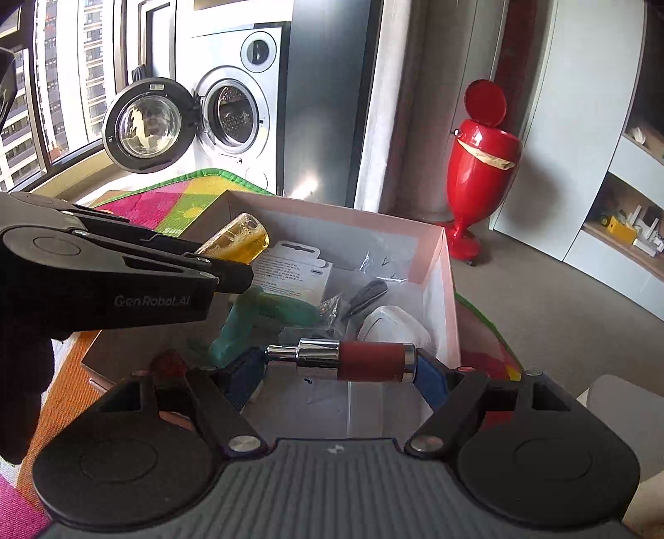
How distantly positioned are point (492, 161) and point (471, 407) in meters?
1.01

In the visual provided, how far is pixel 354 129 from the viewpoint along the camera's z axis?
1.04 meters

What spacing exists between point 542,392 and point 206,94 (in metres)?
1.60

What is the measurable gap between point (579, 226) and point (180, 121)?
6.638 feet

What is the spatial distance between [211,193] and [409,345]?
34.2 centimetres

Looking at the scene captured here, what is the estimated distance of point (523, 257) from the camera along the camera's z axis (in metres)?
1.31

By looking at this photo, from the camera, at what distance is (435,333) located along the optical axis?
8.13 inches

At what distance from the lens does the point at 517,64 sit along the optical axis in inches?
39.63

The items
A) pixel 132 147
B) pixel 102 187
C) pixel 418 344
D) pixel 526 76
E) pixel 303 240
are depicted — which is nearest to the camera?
pixel 418 344

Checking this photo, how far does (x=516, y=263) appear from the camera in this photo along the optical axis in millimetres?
1271

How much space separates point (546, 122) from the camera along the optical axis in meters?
1.00

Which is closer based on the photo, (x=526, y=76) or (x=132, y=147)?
(x=526, y=76)

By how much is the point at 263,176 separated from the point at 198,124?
1.575 feet

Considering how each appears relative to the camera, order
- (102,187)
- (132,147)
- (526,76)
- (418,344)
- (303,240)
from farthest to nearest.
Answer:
1. (102,187)
2. (132,147)
3. (526,76)
4. (303,240)
5. (418,344)

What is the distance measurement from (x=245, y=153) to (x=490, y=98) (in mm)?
1077

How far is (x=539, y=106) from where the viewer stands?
974 millimetres

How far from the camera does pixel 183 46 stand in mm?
1089

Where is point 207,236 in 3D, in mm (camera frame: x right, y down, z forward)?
(-108, -36, 240)

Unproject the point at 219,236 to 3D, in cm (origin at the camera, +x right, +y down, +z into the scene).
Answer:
(-7.4, -2.7, 18.4)

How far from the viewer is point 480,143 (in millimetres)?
868

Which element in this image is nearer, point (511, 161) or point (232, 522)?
point (232, 522)

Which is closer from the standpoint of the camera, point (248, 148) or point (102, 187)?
point (248, 148)

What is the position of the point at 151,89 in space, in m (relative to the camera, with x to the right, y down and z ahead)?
(-0.861, -0.885, 1.041)
